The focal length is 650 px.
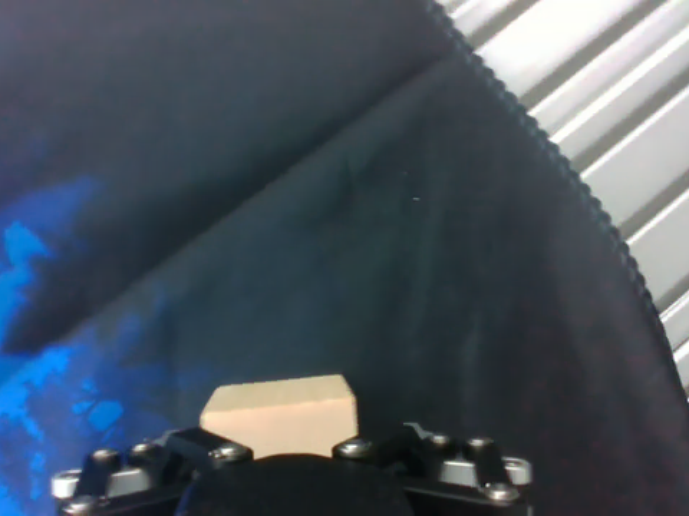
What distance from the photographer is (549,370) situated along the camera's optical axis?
0.320 meters

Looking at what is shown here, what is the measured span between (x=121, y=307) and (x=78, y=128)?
0.088 metres

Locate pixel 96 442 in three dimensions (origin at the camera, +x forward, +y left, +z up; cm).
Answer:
(29.7, 11.5, -8.6)

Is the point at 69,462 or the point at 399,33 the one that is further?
the point at 399,33

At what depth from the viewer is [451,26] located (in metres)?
0.324

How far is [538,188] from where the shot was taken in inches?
12.75

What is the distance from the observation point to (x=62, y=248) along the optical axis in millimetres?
299

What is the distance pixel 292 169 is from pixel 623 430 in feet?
0.665

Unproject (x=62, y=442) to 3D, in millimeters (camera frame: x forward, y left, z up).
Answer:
(295, 131, -86)

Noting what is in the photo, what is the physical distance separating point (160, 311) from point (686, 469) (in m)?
0.263

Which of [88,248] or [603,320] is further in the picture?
[603,320]

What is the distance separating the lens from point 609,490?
0.321 metres

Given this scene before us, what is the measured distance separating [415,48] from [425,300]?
0.124 metres

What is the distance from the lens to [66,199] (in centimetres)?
30.1

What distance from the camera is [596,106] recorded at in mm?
331

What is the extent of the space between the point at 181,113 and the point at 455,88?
0.134 meters

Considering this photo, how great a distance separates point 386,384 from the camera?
0.312 meters

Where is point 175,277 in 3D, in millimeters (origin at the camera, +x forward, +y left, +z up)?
(304, 80, -9)

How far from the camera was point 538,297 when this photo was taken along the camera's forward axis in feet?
1.054

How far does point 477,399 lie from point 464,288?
0.174 ft
